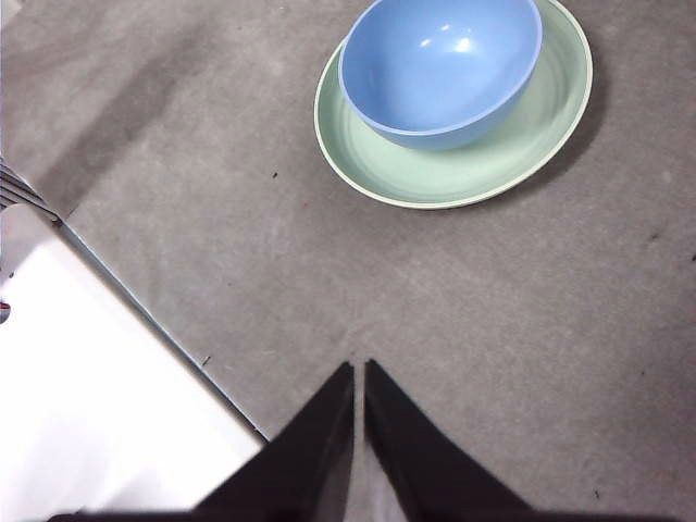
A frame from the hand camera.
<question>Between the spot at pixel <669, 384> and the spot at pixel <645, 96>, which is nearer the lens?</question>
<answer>spot at pixel <669, 384></answer>
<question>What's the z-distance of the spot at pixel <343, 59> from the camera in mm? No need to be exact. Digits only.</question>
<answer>343</answer>
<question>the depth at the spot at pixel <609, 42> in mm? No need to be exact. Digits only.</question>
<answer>357</answer>
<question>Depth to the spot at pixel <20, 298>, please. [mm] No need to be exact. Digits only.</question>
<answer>441</answer>
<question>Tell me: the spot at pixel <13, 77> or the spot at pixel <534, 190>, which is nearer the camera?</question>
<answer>spot at pixel <534, 190></answer>
